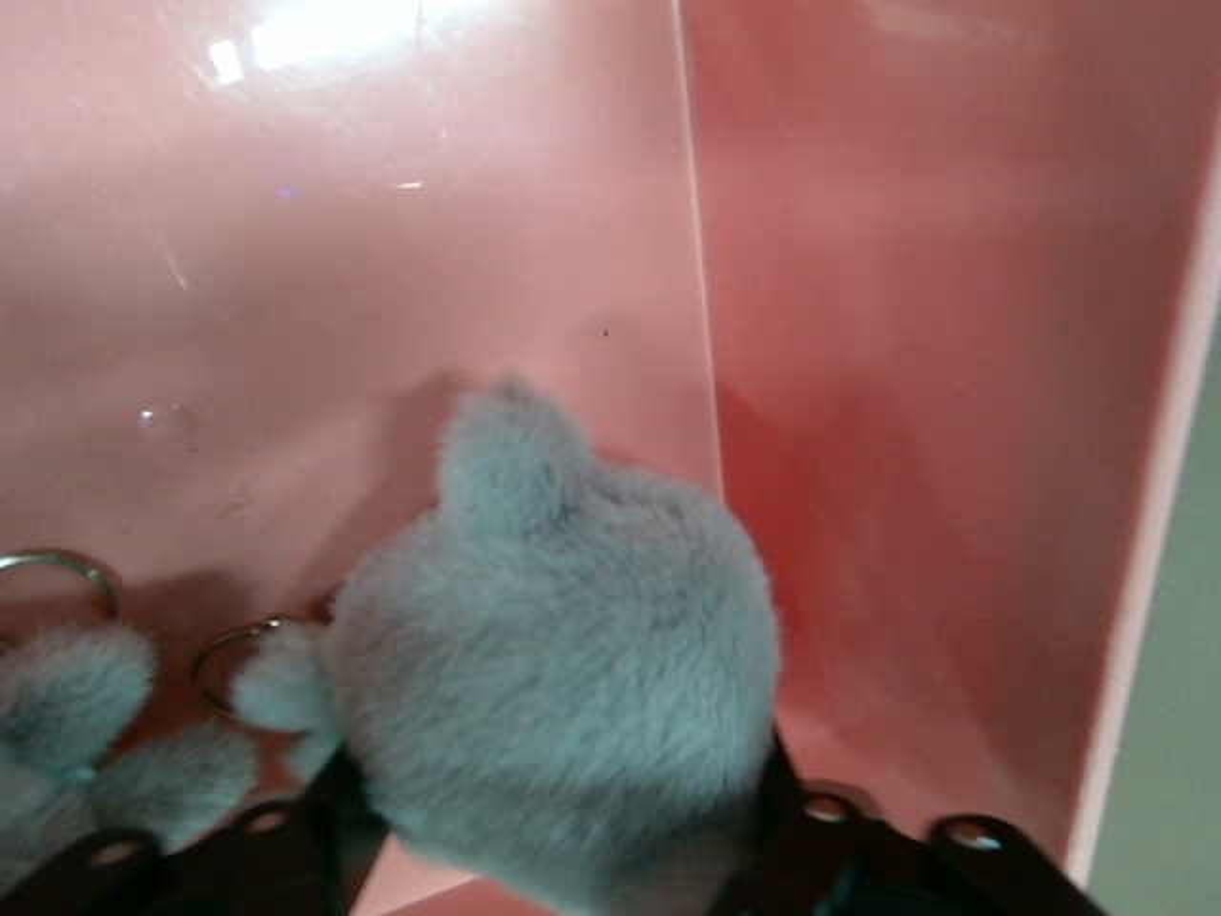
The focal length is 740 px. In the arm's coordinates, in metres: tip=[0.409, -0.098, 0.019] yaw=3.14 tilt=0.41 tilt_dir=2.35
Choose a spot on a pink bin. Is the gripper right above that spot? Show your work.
Pink bin: at (859, 266)
Spot straight below the gripper: (541, 661)
Gap right in the image ≈ 0.042 m
Gap up in the image ≈ 0.102 m
Image right, in the arm's axes = (cos(yaw), sin(yaw)) = (cos(3.14), sin(3.14)) = (-1.000, 0.002)
Image up, in the arm's axes = (-sin(yaw), cos(yaw)) = (-0.002, -1.000)
Move = gap right · image right + gap up · image up = 0.042 · (-1.000, 0.002) + 0.102 · (-0.002, -1.000) = (-0.042, -0.102) m
Goal = tip + move = (0.409, -0.098) + (-0.042, -0.102) = (0.367, -0.200) m
Distance to move = √((-0.042)² + (-0.102)²) = 0.110 m
Lined up (within 0.02 m)? 0.110 ≥ 0.02, so no
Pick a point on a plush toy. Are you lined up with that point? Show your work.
Plush toy: at (540, 672)
Spot straight below the gripper: (541, 661)
Gap right in the image ≈ -0.012 m
Gap up in the image ≈ 0.047 m
Image right, in the arm's axes = (cos(yaw), sin(yaw)) = (cos(3.14), sin(3.14)) = (-1.000, 0.002)
Image up, in the arm's axes = (-sin(yaw), cos(yaw)) = (-0.002, -1.000)
Move = gap right · image right + gap up · image up = -0.012 · (-1.000, 0.002) + 0.047 · (-0.002, -1.000) = (0.012, -0.047) m
Goal = tip + move = (0.409, -0.098) + (0.012, -0.047) = (0.421, -0.145) m
Distance to move = √(0.012² + (-0.047)²) = 0.049 m
Lined up (within 0.02 m)? 0.049 ≥ 0.02, so no
